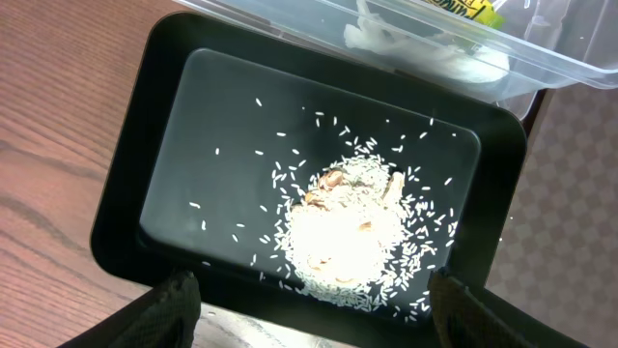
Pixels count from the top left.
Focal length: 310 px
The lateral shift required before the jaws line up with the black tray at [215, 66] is 7.5 cm to the left.
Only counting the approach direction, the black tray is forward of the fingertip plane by 18.9 cm.
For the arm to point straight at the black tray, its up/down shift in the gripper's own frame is 4.0 cm up.
